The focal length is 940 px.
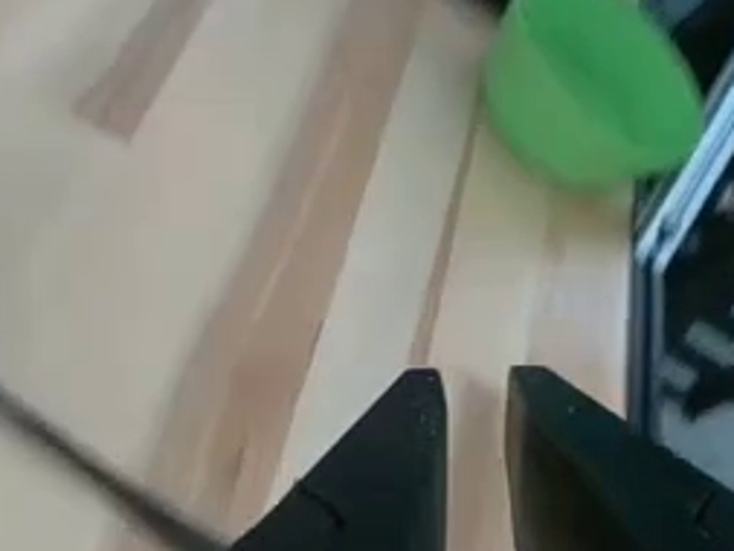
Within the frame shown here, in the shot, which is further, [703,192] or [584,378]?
[703,192]

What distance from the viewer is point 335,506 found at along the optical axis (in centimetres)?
7.2

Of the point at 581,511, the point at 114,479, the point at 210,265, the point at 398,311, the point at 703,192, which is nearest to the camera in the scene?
the point at 581,511

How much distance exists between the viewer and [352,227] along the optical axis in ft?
1.22

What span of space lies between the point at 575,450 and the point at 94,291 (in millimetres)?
241

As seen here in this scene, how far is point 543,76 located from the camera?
421 mm

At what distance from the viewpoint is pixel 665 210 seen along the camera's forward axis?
1.528 feet

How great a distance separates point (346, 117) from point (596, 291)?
140mm

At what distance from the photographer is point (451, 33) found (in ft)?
1.56

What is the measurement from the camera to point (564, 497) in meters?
0.08

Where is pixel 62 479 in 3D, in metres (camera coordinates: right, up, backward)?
(-0.084, -0.057, -0.265)

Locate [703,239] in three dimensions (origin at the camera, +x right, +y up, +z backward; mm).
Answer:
(212, 23, -585)

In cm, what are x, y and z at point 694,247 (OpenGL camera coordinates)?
(20.9, 1.8, -59.1)

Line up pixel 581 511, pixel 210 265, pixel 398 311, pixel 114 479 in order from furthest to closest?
pixel 398 311, pixel 210 265, pixel 114 479, pixel 581 511

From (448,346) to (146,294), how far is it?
0.12 meters

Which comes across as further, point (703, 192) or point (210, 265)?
point (703, 192)

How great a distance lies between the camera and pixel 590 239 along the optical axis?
450 mm

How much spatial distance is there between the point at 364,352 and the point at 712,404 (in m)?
0.44

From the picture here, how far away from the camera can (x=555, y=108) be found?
0.42 meters

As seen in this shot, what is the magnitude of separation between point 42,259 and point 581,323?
231 mm

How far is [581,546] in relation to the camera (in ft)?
0.26

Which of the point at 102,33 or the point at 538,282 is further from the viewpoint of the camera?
the point at 538,282

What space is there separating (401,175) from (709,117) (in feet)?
0.58
